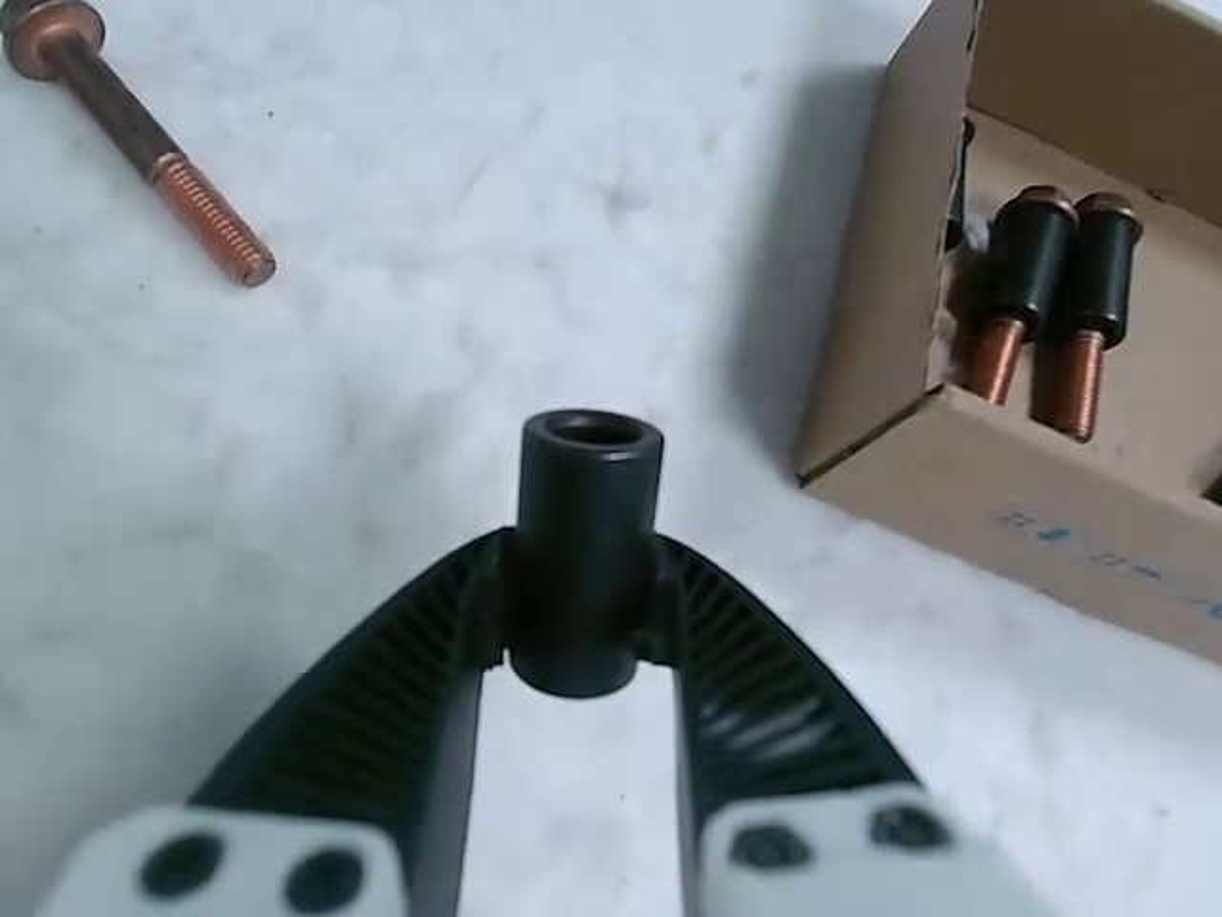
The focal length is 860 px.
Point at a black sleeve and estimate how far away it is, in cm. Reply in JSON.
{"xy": [589, 503], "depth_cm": 11.5}
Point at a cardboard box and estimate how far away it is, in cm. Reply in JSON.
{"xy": [871, 287], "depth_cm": 19.5}
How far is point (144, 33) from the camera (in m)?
0.206
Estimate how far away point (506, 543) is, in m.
0.128
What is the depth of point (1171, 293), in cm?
24.7
